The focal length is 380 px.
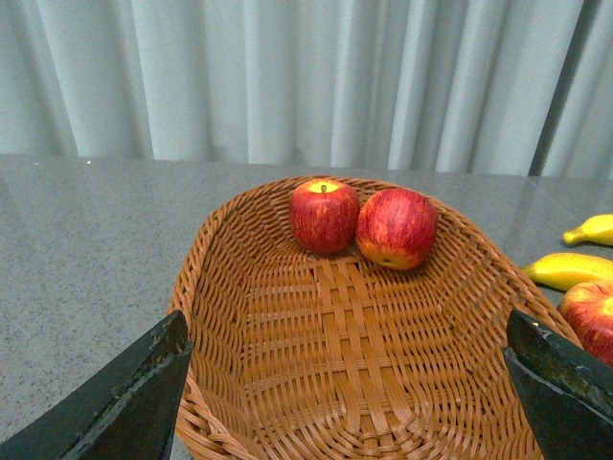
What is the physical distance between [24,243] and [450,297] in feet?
1.43

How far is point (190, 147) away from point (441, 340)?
0.52m

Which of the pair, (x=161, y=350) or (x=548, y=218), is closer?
(x=161, y=350)

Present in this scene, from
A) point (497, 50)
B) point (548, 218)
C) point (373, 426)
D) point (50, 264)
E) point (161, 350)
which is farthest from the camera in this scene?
point (497, 50)

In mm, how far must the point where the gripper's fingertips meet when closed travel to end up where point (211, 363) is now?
146

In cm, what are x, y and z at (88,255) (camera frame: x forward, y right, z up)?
(39.2, -22.5, -2.0)

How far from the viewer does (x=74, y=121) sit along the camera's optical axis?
623 mm

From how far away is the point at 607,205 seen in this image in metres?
0.55

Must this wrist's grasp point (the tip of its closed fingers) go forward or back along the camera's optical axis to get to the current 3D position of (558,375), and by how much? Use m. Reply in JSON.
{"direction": "back", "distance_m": 0.020}

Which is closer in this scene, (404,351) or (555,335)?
(555,335)

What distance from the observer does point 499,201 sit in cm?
54.5

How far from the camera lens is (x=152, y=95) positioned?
597mm

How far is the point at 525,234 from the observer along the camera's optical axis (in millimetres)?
463

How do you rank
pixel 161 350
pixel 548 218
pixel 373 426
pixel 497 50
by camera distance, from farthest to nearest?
pixel 497 50 > pixel 548 218 > pixel 373 426 > pixel 161 350

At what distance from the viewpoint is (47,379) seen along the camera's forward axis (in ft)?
0.84

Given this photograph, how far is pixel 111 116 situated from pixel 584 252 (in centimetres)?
71.1

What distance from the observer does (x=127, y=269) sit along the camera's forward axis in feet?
1.22

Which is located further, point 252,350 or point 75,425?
point 252,350

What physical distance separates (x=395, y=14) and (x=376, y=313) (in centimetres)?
46.3

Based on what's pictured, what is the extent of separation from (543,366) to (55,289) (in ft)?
1.25

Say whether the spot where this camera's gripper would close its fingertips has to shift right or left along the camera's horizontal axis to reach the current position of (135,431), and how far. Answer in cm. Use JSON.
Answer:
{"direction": "left", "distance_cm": 4.2}

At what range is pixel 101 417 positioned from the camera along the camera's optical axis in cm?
6.2

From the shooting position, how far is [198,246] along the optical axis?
11.57 inches

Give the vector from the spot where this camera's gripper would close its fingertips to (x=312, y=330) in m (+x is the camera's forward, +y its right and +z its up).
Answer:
(0.188, -0.005, -0.053)

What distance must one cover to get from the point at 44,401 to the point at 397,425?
0.733 feet

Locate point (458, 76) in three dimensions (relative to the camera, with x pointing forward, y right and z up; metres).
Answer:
(0.582, 0.233, 0.245)

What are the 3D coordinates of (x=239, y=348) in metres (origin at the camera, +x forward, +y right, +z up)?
(0.266, -0.046, -0.078)
